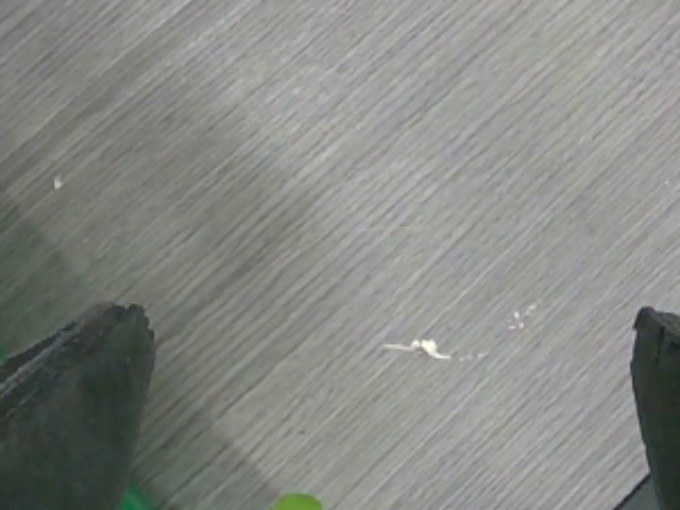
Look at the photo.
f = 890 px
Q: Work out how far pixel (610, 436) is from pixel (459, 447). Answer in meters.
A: 0.059 m
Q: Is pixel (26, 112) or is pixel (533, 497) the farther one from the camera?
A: pixel (533, 497)
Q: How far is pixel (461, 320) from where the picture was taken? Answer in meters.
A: 0.302 m
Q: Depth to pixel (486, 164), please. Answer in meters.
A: 0.294 m
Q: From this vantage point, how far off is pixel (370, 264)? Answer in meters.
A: 0.291 m
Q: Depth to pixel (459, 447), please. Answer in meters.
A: 0.310 m
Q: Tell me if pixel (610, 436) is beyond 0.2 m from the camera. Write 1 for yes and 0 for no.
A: 1
